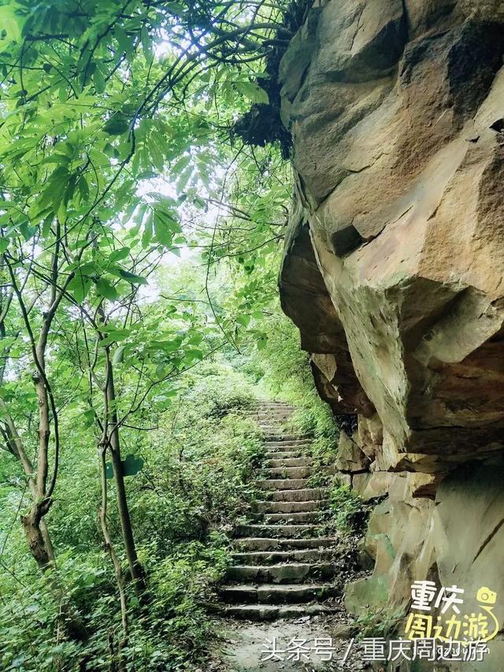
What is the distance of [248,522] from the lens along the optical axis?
686cm

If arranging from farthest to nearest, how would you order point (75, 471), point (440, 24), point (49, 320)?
point (75, 471) > point (49, 320) > point (440, 24)

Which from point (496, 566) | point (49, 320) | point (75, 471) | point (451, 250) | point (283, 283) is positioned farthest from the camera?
point (75, 471)

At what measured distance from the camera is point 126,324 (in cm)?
439

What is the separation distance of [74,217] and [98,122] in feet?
3.17

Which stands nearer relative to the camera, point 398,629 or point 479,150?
point 479,150

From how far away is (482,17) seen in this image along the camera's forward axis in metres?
1.88

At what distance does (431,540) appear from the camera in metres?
3.42

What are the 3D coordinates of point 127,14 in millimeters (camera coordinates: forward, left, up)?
(1795, 529, 1361)

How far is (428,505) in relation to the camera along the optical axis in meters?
4.04

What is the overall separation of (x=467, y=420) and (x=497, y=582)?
1119 mm

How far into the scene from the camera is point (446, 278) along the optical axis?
1.64 meters

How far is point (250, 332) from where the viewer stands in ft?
15.9

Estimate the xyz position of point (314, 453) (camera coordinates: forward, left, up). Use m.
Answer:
(8.40, -1.24, -2.33)

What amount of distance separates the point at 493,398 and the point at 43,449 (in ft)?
9.74

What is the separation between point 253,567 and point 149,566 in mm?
1577

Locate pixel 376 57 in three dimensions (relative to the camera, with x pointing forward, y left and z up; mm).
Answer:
(2230, -657, 1468)

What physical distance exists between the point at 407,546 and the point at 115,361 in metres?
3.20

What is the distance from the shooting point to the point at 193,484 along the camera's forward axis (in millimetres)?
7066

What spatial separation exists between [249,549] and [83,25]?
21.0ft

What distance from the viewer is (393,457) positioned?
322 centimetres

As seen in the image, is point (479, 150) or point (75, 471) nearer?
point (479, 150)
